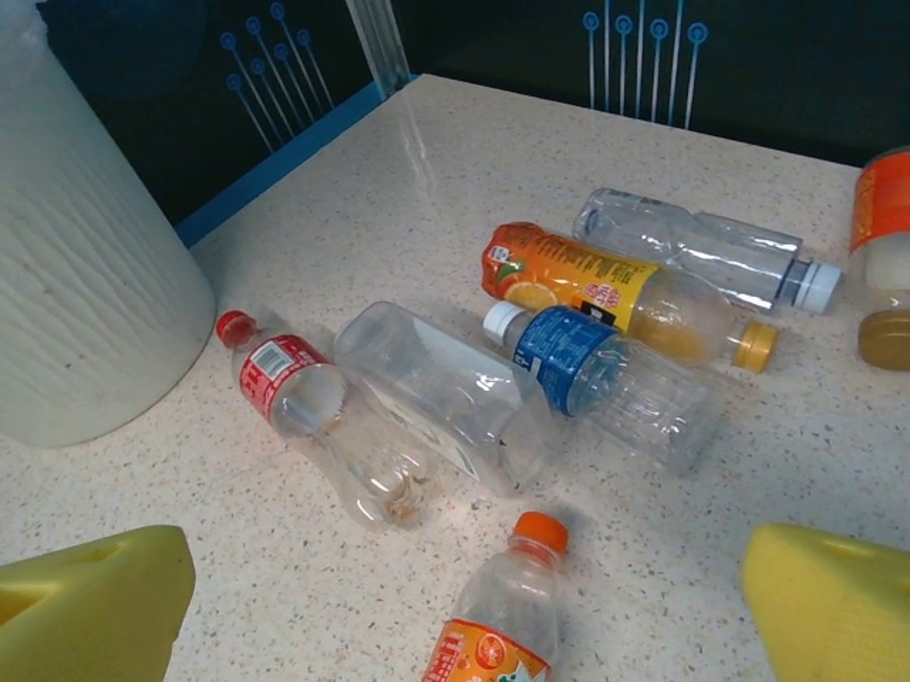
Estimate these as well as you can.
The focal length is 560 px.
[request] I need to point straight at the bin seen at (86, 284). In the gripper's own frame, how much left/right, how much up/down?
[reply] The gripper should go 264 mm to the left and 60 mm down.
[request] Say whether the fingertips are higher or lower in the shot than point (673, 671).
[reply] In the shot, the fingertips appear higher than point (673, 671).
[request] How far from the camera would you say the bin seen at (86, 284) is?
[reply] Somewhere near 388 mm.
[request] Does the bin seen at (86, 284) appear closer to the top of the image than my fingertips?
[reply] Yes.
